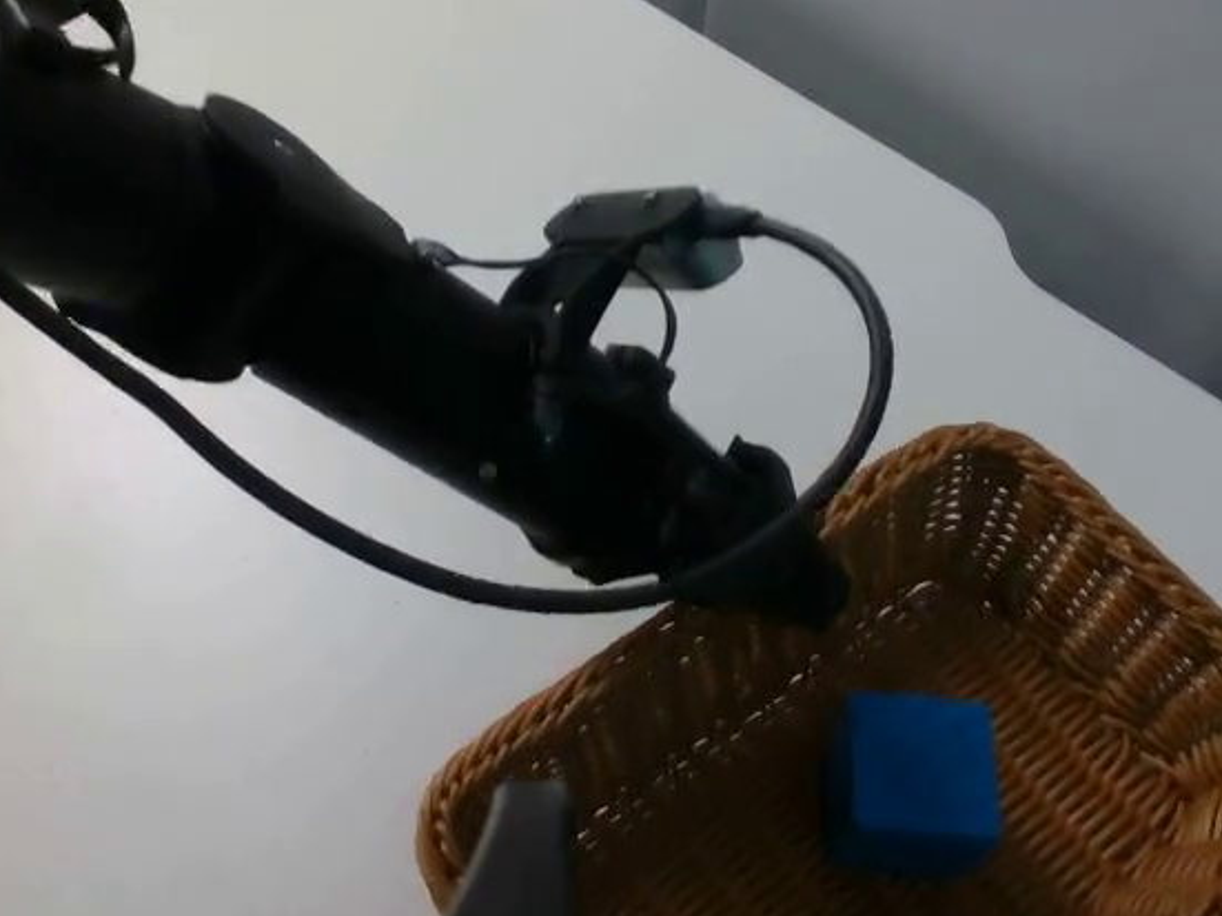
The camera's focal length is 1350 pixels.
**Question:** Which is farther away in this picture, the basket @ column 1010, row 593 or the blue cube @ column 910, row 770?
**Answer:** the basket

**Question:** Measure the width of the blue cube @ column 910, row 770 from the image. Measure in cm.
**Answer:** around 6.0 cm

**Question:** Please estimate how far the blue cube @ column 910, row 770 lies from the basket @ column 1010, row 593. Measure in cm.
**Answer:** around 12.8 cm

